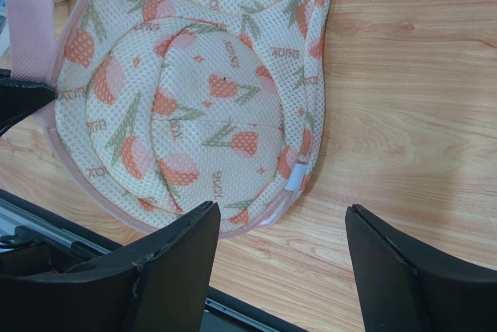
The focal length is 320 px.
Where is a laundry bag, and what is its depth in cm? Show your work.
Position in the image: (181, 120)
Opposite edges: (36, 117), (323, 117)
Size in pixels = 323 − 36 = 287 px
True size ≈ 18.9 cm
Distance = focal length × true size / size in pixels = 320 × 18.9 / 287 = 21.1 cm
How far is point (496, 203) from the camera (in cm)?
21.1
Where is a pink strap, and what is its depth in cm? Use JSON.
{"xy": [21, 15], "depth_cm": 17.0}
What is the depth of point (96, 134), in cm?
19.6
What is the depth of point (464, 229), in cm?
22.1
